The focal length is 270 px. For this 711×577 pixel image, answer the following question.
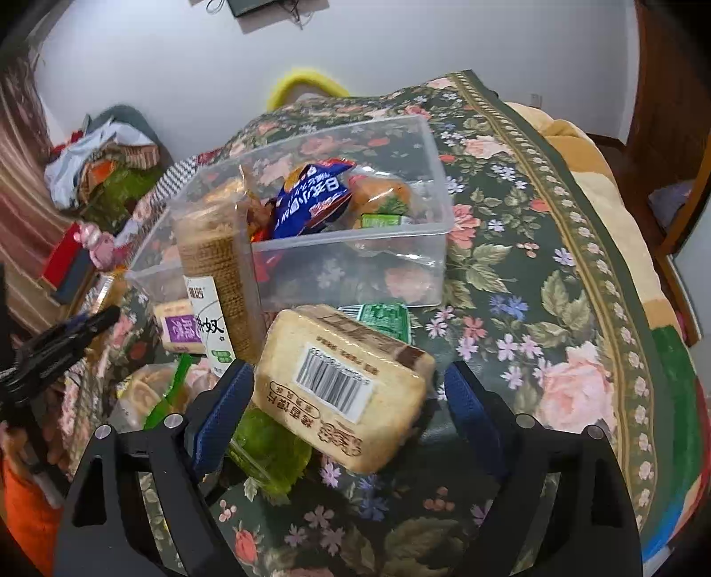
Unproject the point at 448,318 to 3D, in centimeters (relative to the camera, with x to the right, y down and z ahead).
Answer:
(6.3, 1.5, 16.4)

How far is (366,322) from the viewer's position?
0.153 m

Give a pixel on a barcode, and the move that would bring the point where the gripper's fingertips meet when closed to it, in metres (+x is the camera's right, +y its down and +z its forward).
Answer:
[342, 386], offset (-0.003, 0.001, -0.022)

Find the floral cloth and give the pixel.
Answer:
(533, 289)

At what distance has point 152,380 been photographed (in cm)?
14.4

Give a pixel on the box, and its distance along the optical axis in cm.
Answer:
[350, 270], 15.1 cm

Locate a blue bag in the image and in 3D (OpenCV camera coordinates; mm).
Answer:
(310, 199), at (-28, -74, 204)

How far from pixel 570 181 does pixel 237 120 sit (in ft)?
4.957

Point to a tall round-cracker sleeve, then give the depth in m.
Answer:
(218,275), 0.119 m

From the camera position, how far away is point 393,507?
106 mm

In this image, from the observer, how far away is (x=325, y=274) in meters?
0.157

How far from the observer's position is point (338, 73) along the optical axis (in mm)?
1000

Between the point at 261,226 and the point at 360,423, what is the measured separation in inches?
7.30

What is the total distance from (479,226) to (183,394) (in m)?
0.257

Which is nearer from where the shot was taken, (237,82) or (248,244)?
(248,244)

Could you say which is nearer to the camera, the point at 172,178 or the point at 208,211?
the point at 208,211

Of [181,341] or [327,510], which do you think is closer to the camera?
[327,510]

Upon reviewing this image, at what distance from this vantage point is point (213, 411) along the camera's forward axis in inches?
2.85

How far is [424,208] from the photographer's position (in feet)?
0.753

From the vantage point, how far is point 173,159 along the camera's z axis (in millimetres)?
1294

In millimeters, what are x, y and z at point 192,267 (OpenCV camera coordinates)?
(-73, -13, 116)

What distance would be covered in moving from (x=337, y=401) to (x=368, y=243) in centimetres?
7.3
